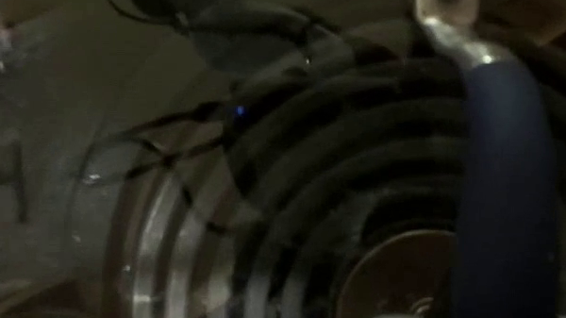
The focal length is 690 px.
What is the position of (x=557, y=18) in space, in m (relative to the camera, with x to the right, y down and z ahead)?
(0.083, -0.043, 0.209)

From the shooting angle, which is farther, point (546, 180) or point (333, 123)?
point (333, 123)

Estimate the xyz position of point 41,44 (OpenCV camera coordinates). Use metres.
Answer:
(-0.066, -0.031, 0.205)

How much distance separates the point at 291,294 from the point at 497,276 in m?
0.109

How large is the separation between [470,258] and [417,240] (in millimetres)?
95

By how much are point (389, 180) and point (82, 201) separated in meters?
0.092

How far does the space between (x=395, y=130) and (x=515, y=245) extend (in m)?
0.098

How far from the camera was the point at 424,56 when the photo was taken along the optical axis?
206 millimetres

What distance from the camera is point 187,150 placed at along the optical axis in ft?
0.689

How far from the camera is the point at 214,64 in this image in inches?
8.13

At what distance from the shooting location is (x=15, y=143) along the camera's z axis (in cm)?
20.8

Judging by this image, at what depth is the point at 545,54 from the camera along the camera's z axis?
210 mm

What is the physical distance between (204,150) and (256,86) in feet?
0.080

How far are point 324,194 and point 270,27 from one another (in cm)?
5.2

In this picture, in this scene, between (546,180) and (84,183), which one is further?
(84,183)

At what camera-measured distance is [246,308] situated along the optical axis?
217 millimetres

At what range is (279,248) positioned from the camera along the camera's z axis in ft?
0.705

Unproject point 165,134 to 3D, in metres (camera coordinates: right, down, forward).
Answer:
(-0.034, -0.007, 0.209)

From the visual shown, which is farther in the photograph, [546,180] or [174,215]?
[174,215]

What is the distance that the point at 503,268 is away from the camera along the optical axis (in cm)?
11.6

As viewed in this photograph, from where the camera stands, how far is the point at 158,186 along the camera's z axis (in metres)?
0.212
